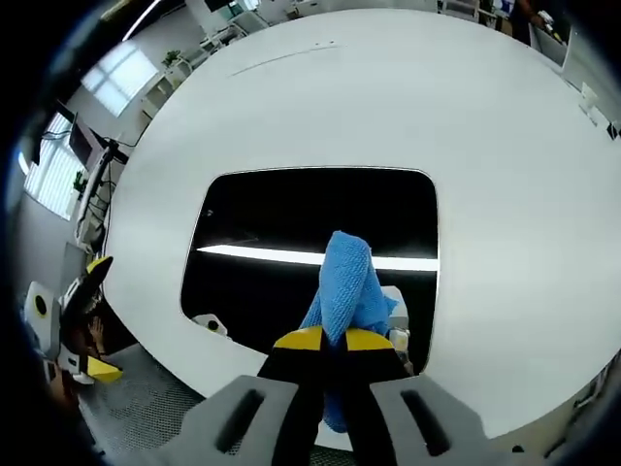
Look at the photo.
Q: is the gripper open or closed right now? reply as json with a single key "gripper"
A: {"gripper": "closed"}
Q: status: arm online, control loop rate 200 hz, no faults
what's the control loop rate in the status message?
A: 200 hz
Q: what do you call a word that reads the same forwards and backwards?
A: a palindrome
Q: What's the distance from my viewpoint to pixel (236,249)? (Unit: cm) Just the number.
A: 17
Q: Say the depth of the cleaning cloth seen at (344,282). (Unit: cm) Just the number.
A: 10
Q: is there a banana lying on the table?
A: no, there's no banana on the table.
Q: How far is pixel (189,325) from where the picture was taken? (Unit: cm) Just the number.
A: 16
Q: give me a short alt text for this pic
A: gripper holding a blue cloth over a black panel
